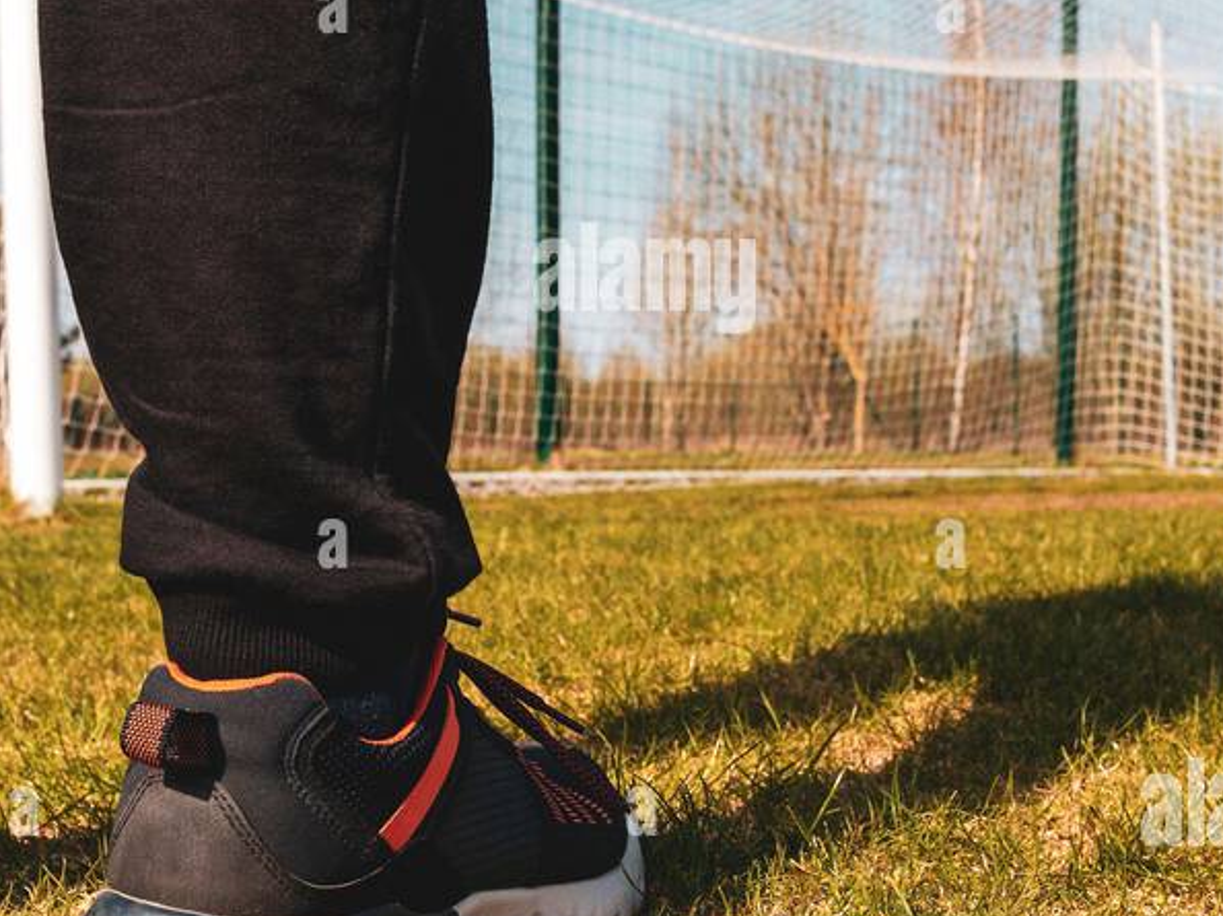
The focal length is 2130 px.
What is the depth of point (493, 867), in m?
1.03
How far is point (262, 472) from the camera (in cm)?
93.4
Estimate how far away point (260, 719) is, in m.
0.96
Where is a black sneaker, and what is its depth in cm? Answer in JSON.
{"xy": [340, 859], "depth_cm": 97.3}
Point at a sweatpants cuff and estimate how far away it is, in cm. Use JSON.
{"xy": [293, 645], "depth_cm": 97.0}
